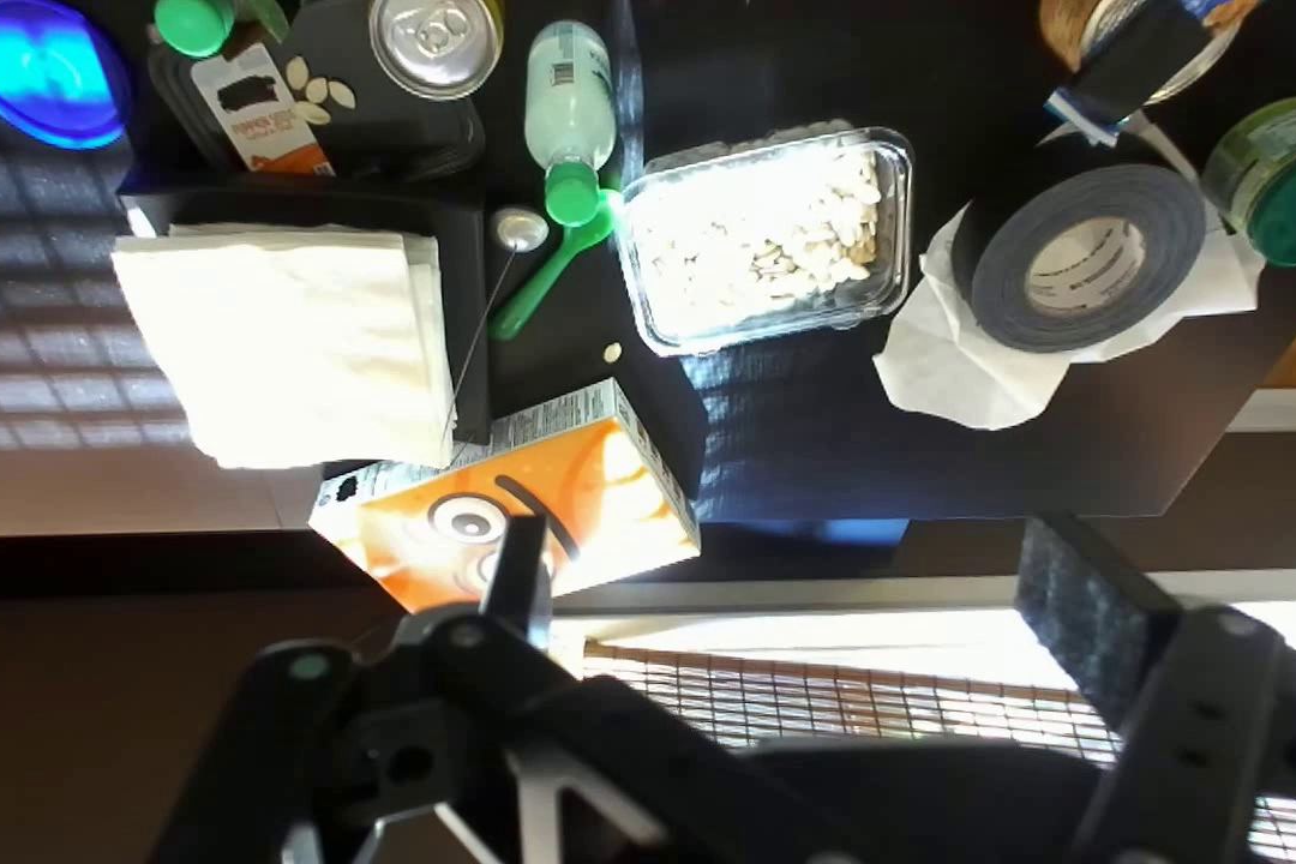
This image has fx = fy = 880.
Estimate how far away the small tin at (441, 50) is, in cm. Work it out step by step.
True size ≈ 5.5 cm
Edges: (373, 50), (499, 50)
Size in pixels = 499 - 373 = 126 px
Depth = focal length * true size / size in pixels = 880 * 5.5 / 126 = 38.4 cm
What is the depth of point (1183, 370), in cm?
75.4
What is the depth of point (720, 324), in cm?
61.7
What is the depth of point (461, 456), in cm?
73.3
